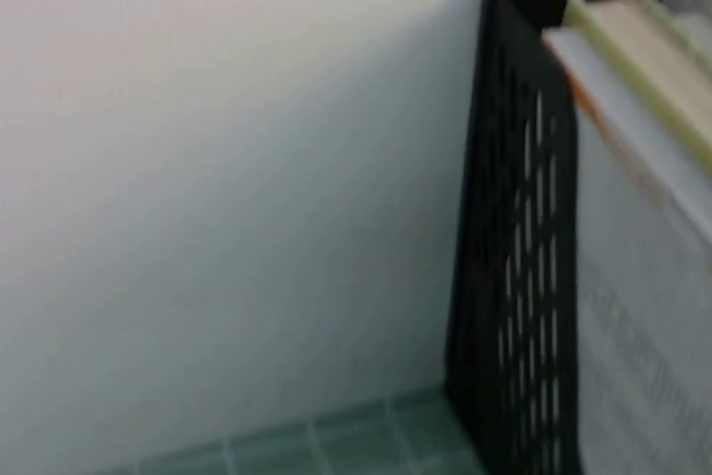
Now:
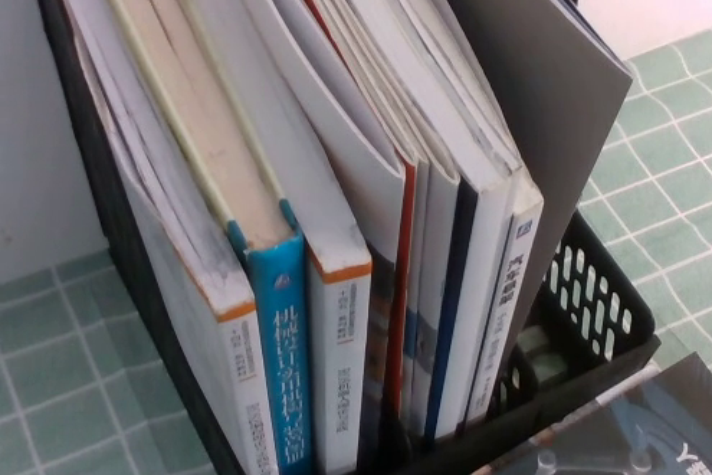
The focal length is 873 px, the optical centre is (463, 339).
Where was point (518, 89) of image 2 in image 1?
out of view
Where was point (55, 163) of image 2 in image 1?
[430, 280]
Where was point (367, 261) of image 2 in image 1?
out of view
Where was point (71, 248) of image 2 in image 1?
[410, 376]
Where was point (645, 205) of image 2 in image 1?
out of view
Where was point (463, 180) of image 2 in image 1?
out of view
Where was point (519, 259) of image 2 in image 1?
out of view
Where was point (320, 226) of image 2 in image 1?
out of view
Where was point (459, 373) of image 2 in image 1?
out of view
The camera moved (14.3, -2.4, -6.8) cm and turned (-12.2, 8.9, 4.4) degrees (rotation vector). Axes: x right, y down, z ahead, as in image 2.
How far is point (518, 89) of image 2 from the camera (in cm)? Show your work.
Match in image 1: out of view, so can't triangulate
Depth by eye: about 34.6 cm
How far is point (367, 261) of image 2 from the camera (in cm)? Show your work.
Match in image 1: out of view, so can't triangulate
Depth by eye: about 29.9 cm
